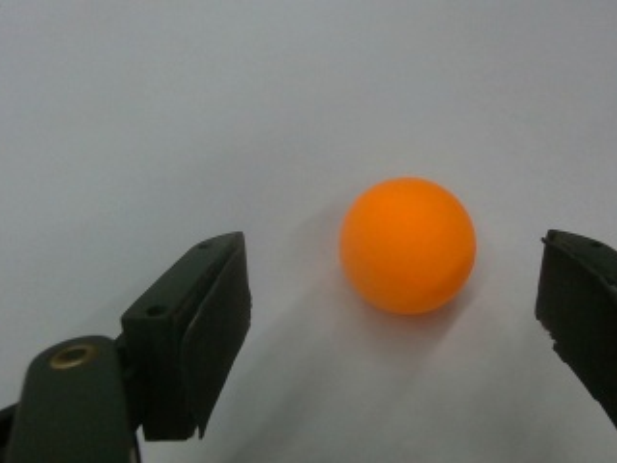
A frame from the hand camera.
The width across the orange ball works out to 3.7 cm.
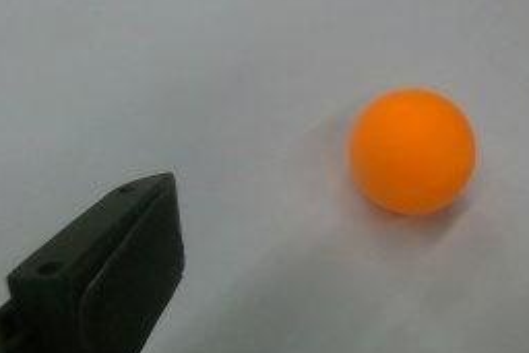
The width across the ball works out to 3.8 cm.
